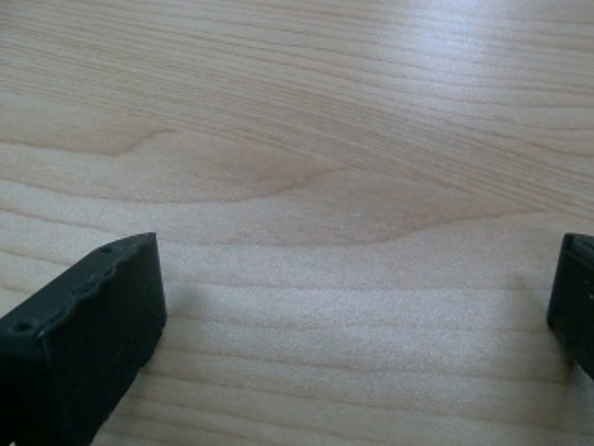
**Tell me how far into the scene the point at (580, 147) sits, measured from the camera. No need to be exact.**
Roughly 115 mm from the viewpoint.

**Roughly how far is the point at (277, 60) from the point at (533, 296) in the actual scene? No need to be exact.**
Just about 106 mm.

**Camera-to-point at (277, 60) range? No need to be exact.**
I'd estimate 137 mm.

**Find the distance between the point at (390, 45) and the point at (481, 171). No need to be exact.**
About 57 mm apart.

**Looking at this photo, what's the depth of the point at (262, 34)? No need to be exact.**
About 144 mm from the camera.

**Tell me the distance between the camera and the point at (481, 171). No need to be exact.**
Looks like 113 mm.

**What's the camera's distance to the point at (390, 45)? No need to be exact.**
It's roughly 138 mm from the lens.

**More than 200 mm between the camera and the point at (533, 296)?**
no

